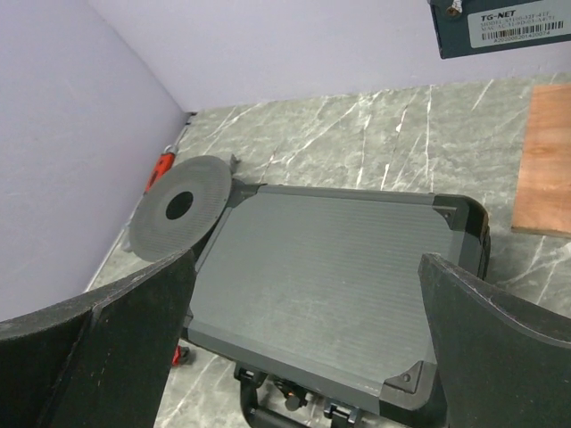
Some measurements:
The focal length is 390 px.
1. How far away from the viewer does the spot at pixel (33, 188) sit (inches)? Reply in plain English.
The spot at pixel (33, 188) appears at a camera distance of 28.2 inches.
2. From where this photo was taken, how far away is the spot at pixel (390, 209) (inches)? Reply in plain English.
Along the camera's viewing axis, the spot at pixel (390, 209) is 15.4 inches out.
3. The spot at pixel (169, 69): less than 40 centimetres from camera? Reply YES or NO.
NO
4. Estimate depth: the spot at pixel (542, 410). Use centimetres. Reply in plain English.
Seen from the camera, the spot at pixel (542, 410) lies at a depth of 6.3 centimetres.
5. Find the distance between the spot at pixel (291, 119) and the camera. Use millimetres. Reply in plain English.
Looking through the camera, the spot at pixel (291, 119) is about 727 millimetres away.
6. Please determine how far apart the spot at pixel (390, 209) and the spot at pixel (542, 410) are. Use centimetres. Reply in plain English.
The spot at pixel (390, 209) and the spot at pixel (542, 410) are 33.7 centimetres apart.
